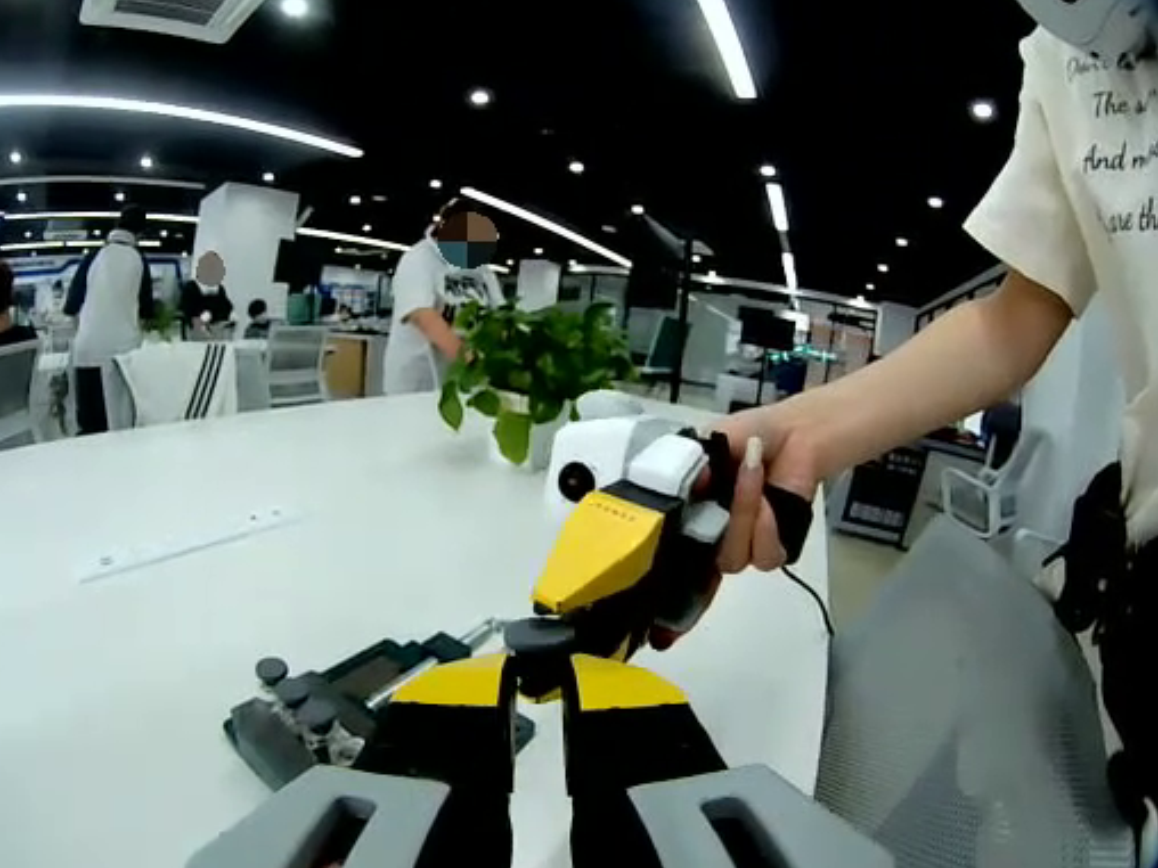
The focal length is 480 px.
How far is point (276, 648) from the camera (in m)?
0.314
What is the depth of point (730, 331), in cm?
491.8
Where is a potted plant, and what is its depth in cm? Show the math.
Pixel: (523, 370)
Edge pixels: (445, 384), (609, 386)
Size in pixels = √((609 - 445)² + (386 - 384)²) = 164 px
Physical size ≈ 27.3 cm
Depth = focal length × physical size / size in pixels = 480 × 27.3 / 164 = 79.9 cm
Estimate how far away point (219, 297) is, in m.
2.852
